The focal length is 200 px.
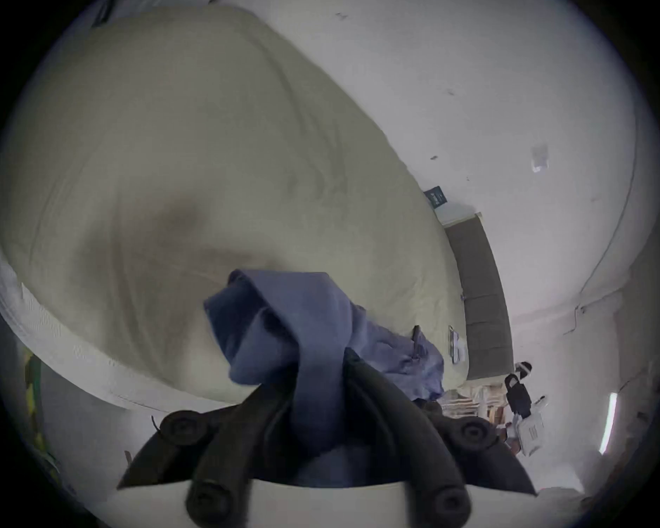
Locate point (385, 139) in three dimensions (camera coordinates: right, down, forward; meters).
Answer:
(0.307, -0.699, 0.947)

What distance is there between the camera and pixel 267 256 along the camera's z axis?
0.240m

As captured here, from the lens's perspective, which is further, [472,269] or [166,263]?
[472,269]

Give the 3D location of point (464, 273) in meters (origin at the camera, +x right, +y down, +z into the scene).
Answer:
(0.874, 0.059, 1.112)

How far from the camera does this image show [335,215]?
36.4cm

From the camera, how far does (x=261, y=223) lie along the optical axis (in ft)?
0.804

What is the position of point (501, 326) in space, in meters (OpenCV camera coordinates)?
(0.952, 0.347, 0.799)

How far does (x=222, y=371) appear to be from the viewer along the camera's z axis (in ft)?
0.527

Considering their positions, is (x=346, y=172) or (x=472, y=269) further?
(x=472, y=269)

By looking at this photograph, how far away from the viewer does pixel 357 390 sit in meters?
0.069

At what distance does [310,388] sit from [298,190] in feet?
0.968

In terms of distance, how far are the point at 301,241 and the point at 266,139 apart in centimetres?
18.7

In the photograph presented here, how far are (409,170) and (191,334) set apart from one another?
1353mm

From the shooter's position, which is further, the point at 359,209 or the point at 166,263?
the point at 359,209

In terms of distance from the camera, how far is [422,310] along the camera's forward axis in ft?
1.878

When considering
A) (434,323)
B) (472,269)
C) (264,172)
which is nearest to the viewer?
(264,172)

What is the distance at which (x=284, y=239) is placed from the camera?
0.266 metres

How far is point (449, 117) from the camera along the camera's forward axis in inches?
30.52

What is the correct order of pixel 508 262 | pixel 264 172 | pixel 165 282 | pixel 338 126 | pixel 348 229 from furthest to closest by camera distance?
pixel 508 262 > pixel 338 126 > pixel 348 229 > pixel 264 172 > pixel 165 282

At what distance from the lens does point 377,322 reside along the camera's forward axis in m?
0.375

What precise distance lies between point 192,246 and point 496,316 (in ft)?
4.315

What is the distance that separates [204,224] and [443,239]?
133.2cm

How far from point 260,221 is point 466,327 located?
120.4cm
